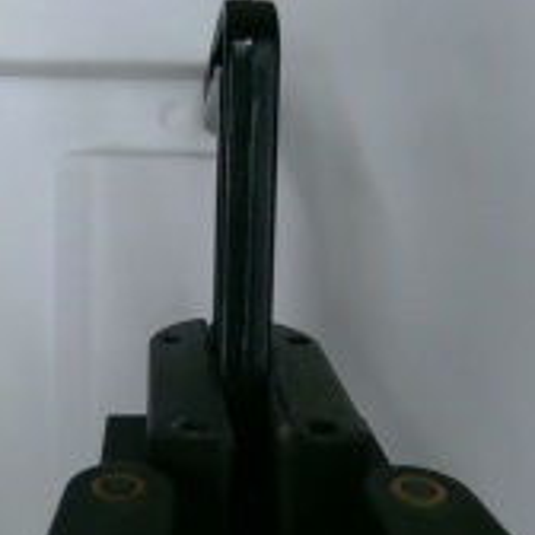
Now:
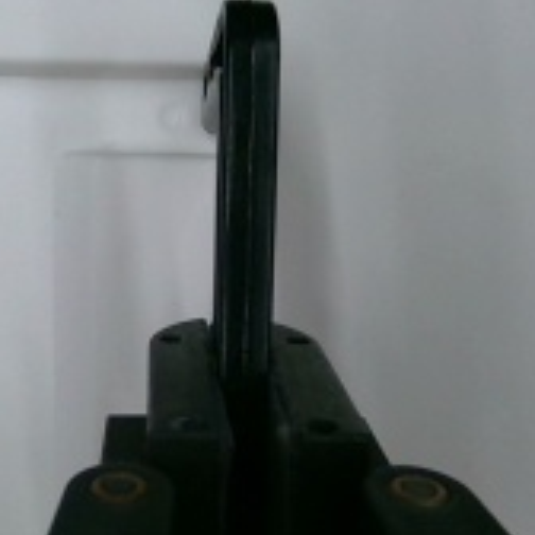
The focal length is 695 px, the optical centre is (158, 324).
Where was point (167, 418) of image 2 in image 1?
on the gripper
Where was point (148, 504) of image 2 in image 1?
on the gripper
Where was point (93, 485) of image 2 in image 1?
on the gripper
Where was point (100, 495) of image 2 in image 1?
on the gripper
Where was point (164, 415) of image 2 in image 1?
on the gripper
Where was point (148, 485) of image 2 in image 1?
on the gripper
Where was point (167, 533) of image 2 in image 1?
on the gripper
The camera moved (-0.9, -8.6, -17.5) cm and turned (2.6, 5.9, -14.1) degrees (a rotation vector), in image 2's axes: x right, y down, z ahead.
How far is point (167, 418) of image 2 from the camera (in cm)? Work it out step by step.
Match in image 1: it moves with the camera, so can't triangulate
Depth ≈ 8.2 cm
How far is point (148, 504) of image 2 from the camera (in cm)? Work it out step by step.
Match in image 1: it moves with the camera, so can't triangulate
Depth ≈ 7.0 cm
